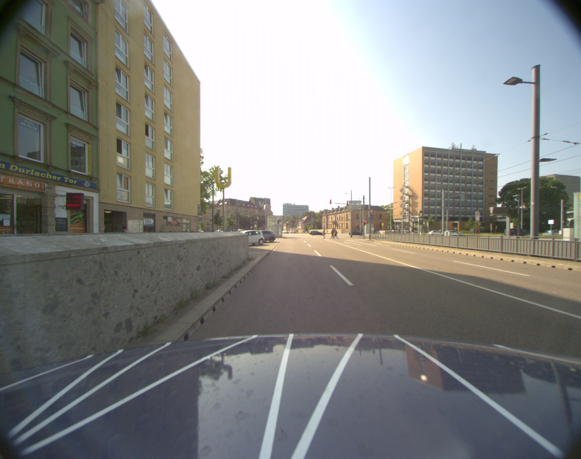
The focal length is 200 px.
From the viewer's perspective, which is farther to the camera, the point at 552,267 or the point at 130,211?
the point at 130,211

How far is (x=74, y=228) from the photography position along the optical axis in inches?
503

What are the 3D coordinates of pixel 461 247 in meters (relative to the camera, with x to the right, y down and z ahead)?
(11.22, 1.00, 13.46)

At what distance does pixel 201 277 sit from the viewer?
4.67 m

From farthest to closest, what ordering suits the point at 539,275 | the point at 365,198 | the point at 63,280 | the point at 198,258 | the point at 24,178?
the point at 365,198 → the point at 24,178 → the point at 539,275 → the point at 198,258 → the point at 63,280

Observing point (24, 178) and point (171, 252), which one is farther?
point (24, 178)

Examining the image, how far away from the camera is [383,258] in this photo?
10808 mm

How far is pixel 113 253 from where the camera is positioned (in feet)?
8.69

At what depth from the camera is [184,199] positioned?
2504 centimetres

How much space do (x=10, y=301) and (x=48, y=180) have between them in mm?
14895

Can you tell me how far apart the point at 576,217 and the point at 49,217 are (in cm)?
3554

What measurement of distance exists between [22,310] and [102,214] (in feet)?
55.5

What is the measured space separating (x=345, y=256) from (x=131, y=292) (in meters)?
10.3

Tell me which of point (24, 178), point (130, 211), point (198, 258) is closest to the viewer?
point (198, 258)

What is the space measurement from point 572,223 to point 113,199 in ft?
115

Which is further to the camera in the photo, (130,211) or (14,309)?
(130,211)

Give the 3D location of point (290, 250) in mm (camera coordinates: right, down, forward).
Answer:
(-55, 1438, 15586)

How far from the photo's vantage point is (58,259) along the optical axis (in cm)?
206

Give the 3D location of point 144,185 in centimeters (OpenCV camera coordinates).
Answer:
(-1309, -415, 1810)

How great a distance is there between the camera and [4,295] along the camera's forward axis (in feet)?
4.87

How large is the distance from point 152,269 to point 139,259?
304 millimetres

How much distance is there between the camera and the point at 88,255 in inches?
94.0

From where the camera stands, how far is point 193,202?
27.2m
